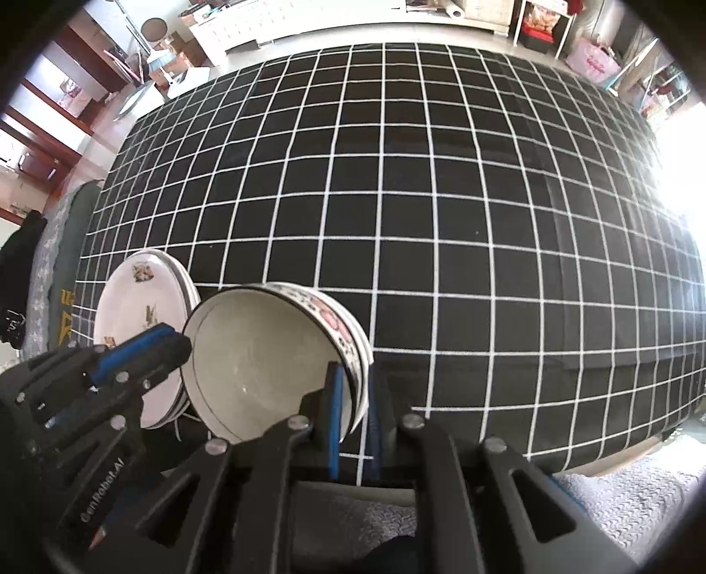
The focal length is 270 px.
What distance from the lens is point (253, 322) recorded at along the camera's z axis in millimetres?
144

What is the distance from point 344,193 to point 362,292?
0.095m

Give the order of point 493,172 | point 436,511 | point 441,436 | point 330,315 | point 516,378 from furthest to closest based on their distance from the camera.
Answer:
point 493,172 > point 516,378 > point 330,315 > point 441,436 > point 436,511

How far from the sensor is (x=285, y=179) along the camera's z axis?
24.6 cm

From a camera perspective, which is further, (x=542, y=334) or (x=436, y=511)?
(x=542, y=334)

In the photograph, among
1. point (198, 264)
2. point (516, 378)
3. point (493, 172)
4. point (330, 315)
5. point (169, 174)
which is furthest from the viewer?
point (169, 174)

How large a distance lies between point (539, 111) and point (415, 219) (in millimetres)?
255

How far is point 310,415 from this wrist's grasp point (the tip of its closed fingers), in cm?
5.0

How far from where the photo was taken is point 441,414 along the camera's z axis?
190 millimetres

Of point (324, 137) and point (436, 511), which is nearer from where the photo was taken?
point (436, 511)

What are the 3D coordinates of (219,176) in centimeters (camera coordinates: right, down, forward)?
(-15.9, -14.6, 26.4)

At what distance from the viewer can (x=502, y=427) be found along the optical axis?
7.04 inches

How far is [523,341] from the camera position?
0.188 metres

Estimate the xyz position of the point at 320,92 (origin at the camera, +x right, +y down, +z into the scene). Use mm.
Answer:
(-43, -265, 266)

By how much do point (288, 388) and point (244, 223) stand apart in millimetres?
175

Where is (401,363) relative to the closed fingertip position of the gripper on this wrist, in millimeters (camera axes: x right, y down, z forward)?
(35, 12, 72)

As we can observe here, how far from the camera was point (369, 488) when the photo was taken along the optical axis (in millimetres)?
188

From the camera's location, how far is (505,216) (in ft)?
0.679

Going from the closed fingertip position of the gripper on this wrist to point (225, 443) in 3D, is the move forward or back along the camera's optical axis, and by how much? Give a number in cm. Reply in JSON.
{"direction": "back", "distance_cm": 6.6}

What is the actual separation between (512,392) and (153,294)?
36.1 cm

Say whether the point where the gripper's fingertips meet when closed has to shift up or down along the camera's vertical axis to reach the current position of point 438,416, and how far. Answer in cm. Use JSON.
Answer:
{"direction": "down", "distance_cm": 5.3}

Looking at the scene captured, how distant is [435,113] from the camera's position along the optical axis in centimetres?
23.6

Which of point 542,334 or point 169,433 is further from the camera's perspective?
point 169,433

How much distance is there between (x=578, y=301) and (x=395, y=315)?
6.85 inches

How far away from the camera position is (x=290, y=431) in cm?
7.0

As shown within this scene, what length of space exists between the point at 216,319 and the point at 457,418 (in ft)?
0.606

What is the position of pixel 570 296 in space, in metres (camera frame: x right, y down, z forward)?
(0.194, -0.004, 0.186)
